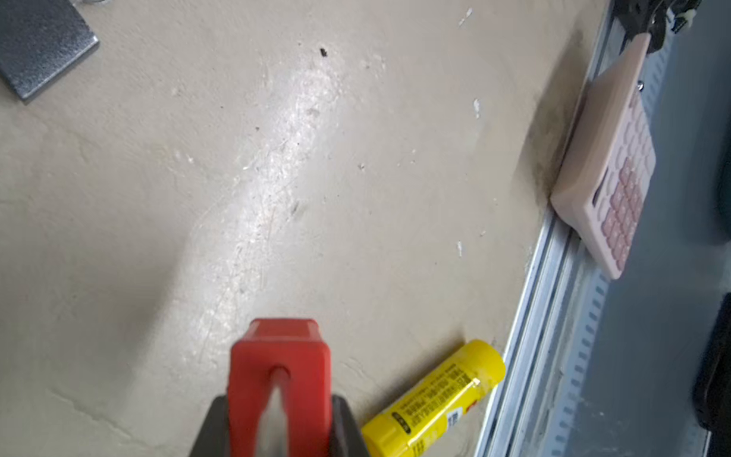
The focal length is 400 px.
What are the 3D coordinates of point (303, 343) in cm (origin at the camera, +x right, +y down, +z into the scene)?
(-1.4, 2.2, 8.4)

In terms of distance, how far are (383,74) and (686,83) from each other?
1.424ft

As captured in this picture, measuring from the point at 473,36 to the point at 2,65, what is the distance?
0.761ft

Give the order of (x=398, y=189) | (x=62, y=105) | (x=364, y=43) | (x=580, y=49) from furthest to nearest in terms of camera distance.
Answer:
(x=580, y=49) > (x=398, y=189) > (x=364, y=43) > (x=62, y=105)

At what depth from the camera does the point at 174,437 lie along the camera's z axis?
0.498 ft

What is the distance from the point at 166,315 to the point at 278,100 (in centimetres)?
9.2

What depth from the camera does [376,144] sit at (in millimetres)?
204

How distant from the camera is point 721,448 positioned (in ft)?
2.27

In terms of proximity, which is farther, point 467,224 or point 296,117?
point 467,224

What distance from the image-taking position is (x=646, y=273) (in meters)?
0.47

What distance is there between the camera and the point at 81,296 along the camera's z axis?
0.398 ft

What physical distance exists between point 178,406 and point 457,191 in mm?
184

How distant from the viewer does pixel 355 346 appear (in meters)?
0.21

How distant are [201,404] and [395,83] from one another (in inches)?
6.54

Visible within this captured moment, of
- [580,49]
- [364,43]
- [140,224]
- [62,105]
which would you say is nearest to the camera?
[62,105]

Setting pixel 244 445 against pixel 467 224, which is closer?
pixel 244 445

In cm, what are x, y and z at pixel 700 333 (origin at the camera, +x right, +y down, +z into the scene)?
(40.5, 11.7, 60.9)

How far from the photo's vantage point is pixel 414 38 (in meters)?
0.21

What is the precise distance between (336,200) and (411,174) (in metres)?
0.05

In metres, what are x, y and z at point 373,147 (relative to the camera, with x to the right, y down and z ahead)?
(0.002, -0.039, 0.203)

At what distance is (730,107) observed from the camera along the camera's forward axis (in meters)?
0.59

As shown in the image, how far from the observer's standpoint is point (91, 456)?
0.13 meters

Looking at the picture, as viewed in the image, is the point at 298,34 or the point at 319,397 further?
the point at 298,34
